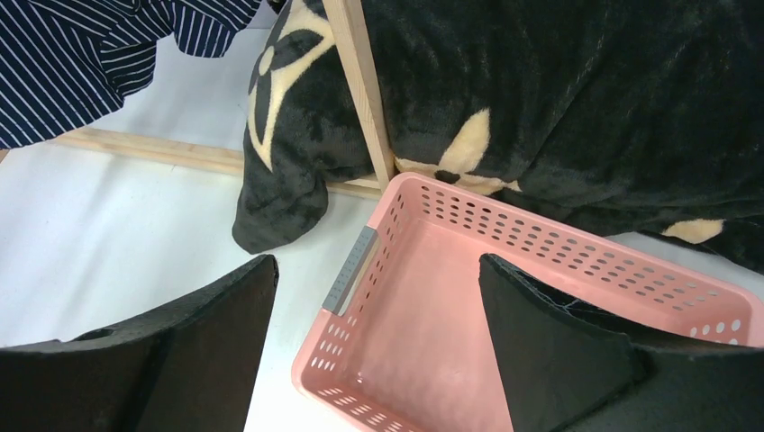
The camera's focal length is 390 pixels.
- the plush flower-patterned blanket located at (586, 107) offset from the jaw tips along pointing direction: 14.7 cm
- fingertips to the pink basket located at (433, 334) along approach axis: 6.9 cm
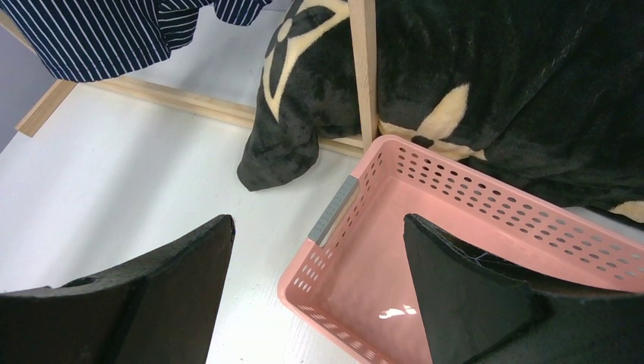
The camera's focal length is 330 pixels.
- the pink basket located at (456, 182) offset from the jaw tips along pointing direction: 14.3 cm
